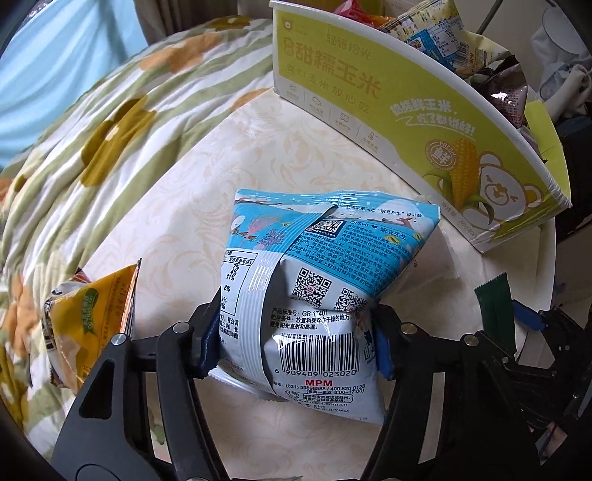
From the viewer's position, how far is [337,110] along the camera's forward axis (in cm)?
19.6

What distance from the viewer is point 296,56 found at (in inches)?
6.65

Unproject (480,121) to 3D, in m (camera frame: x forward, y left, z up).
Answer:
(0.098, -0.116, 0.067)

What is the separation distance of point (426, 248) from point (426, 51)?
0.194 metres

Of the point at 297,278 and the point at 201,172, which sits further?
the point at 201,172

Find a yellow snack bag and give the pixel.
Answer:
(96, 326)

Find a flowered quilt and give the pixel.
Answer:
(93,130)

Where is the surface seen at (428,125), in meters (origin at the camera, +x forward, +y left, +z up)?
(0.137, -0.097, 0.074)

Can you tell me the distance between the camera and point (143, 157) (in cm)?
38.2

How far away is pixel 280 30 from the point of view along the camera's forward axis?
0.496 ft

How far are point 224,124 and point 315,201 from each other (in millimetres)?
176

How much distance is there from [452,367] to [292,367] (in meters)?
0.058

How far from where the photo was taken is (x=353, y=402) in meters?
0.067

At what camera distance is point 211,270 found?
16.3 cm

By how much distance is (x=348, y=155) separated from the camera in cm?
21.3

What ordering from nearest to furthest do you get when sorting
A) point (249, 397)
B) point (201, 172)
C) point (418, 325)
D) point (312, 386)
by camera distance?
1. point (312, 386)
2. point (249, 397)
3. point (418, 325)
4. point (201, 172)

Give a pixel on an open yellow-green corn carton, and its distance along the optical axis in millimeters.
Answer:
[370, 96], 156 millimeters

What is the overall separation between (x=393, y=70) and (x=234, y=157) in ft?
0.513

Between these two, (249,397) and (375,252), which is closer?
(375,252)

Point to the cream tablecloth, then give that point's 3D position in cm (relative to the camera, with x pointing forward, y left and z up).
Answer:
[259,148], at (20.9, 3.6, 7.5)

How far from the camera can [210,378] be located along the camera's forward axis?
0.131 m

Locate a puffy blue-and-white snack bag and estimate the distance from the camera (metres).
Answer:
(326, 259), 0.082 metres
